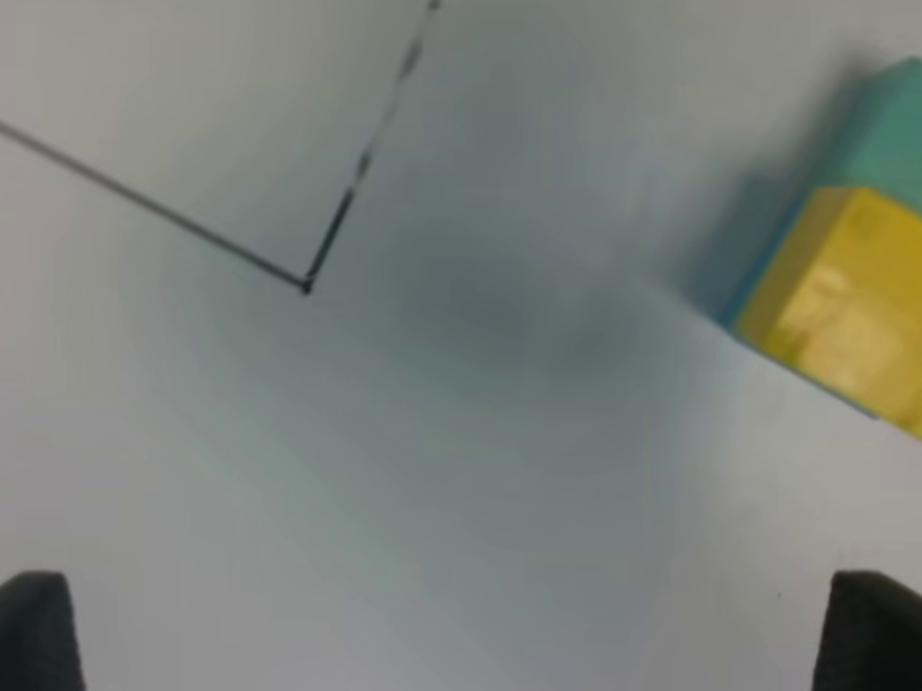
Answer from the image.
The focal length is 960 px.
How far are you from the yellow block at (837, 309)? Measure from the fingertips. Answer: That's about 0.131 metres.
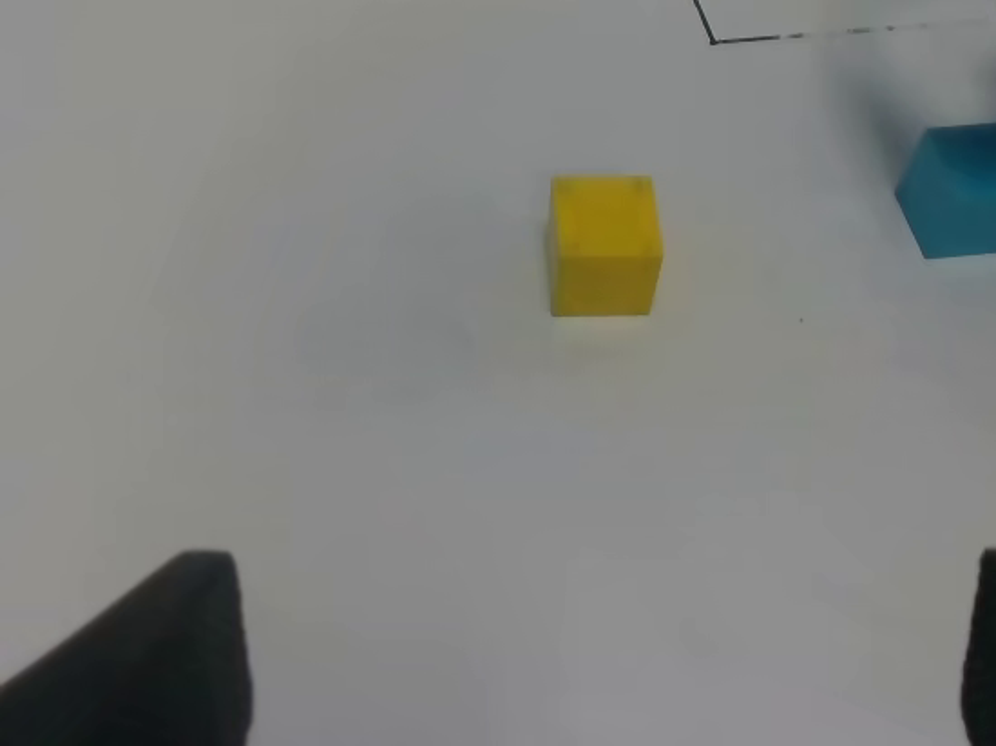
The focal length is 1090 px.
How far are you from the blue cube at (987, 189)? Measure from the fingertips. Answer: That's about 0.369 metres.
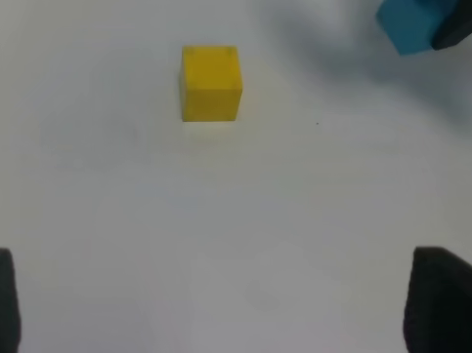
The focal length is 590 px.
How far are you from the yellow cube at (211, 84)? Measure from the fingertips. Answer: That's about 0.293 metres.
